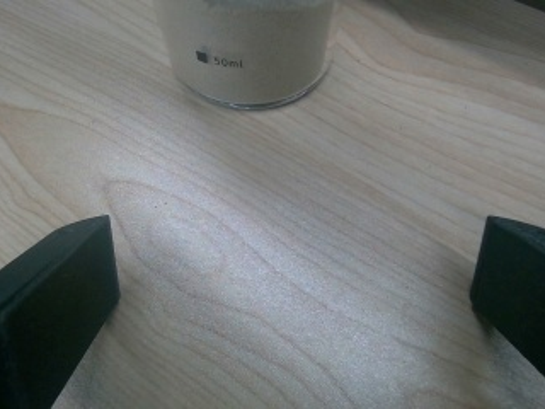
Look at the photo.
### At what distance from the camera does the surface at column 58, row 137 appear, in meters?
approximately 0.12m

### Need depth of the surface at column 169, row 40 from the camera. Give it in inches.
approximately 4in

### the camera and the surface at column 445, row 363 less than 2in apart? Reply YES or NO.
NO

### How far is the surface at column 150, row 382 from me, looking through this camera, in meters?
approximately 0.08m

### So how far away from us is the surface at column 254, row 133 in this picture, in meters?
approximately 0.12m

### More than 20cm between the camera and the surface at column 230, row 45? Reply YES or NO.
NO

